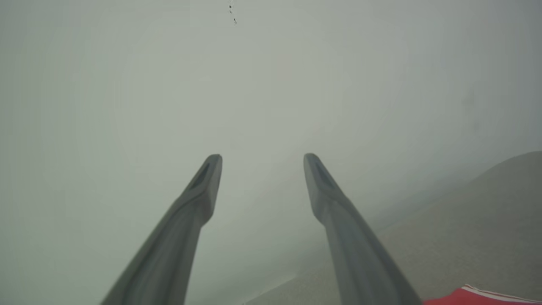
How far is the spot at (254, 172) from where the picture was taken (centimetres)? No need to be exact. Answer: 50
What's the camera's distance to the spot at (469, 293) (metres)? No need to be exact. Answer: 0.25
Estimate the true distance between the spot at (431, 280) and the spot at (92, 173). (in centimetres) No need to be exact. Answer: 64
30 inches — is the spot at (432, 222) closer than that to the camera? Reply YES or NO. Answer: YES.
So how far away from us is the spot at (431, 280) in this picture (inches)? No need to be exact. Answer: 12
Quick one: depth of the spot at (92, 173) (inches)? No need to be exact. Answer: 17
